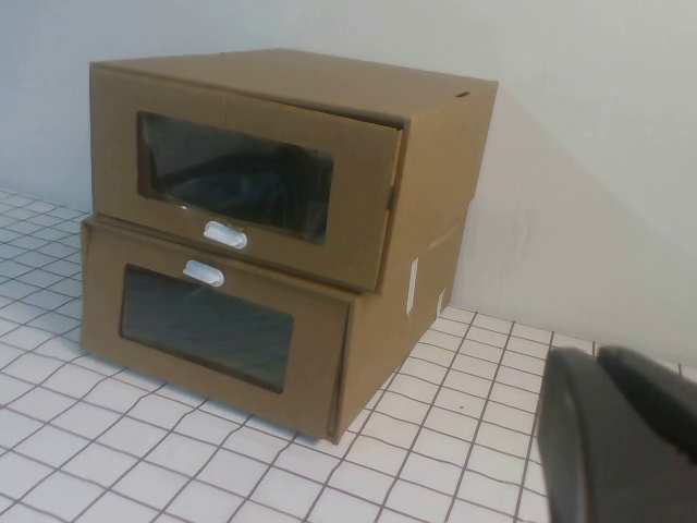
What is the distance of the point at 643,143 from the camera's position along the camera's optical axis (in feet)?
2.24

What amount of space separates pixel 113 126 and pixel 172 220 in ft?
0.28

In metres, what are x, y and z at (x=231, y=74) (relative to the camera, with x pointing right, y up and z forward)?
(-0.089, 0.160, 0.542)

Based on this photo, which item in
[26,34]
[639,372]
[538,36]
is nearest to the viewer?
[639,372]

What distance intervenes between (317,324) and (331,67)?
0.961 ft

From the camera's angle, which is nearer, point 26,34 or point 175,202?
point 175,202

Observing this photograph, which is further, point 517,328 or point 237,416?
point 517,328

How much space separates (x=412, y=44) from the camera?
73.2 cm

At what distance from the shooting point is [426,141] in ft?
1.63

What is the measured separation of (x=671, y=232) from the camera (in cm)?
70.2

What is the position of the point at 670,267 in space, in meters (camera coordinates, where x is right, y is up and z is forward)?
(0.356, 0.001, 0.714)

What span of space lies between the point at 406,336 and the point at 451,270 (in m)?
0.14

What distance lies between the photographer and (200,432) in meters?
0.54

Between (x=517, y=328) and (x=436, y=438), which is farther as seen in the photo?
(x=517, y=328)

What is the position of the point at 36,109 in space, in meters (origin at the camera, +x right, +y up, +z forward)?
(-0.433, 0.228, 0.949)

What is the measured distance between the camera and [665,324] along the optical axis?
736 mm

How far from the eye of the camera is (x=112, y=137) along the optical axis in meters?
0.53

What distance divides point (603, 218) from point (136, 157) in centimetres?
49.1

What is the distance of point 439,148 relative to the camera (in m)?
0.54

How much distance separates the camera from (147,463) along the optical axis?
19.79 inches

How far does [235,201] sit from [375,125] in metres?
0.13

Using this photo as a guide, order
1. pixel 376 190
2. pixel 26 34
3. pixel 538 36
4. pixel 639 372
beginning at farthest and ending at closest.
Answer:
1. pixel 26 34
2. pixel 538 36
3. pixel 376 190
4. pixel 639 372
